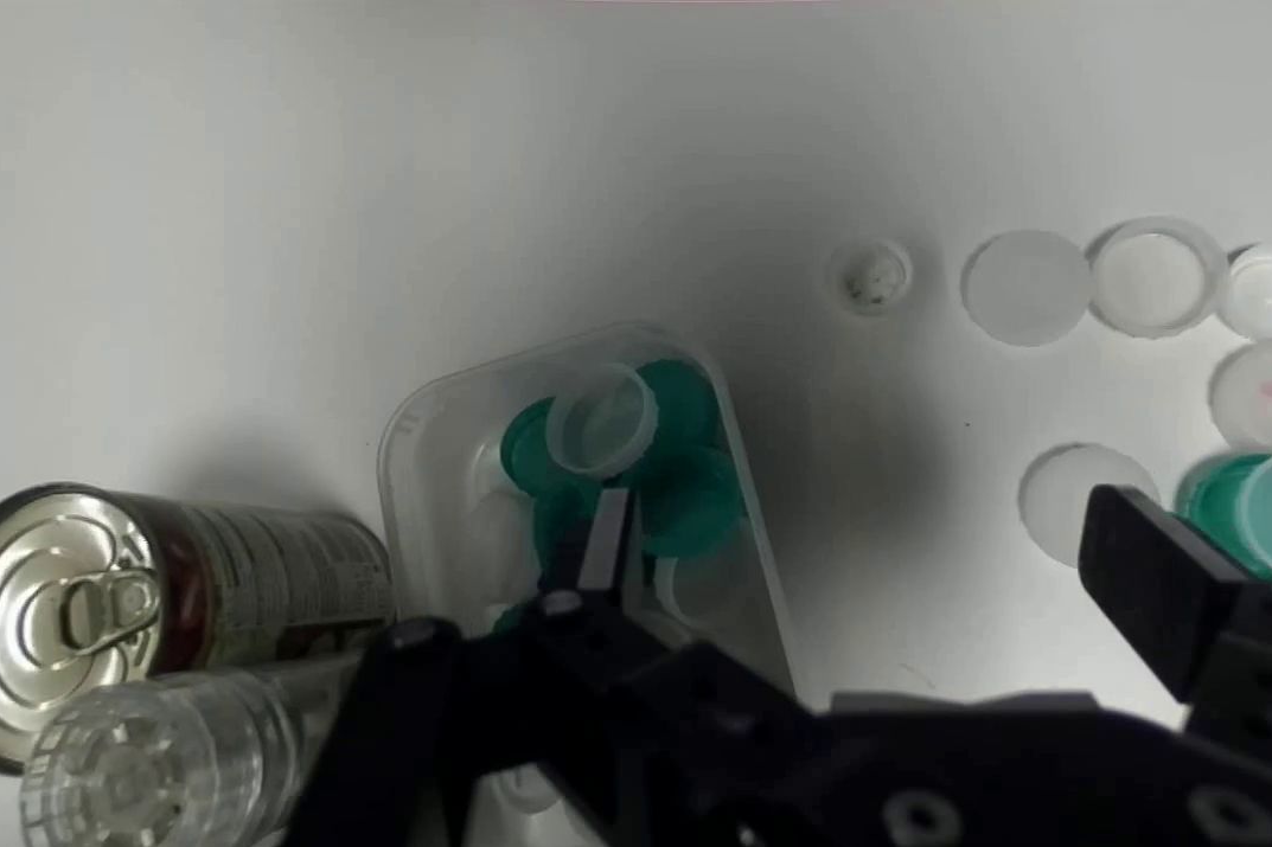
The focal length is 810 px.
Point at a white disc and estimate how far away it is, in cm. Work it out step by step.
Pixel: (1061, 492)
Edges: (1028, 533), (1126, 455)
Apparent size = √((1126 − 1028)² + (533 − 455)²) = 125 px
Physical size ≈ 4.1 cm
Distance = focal length × physical size ÷ apparent size = 810 × 4.1 ÷ 125 = 26.6 cm
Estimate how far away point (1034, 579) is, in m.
0.266
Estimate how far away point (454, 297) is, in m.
0.327
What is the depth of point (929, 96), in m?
0.304
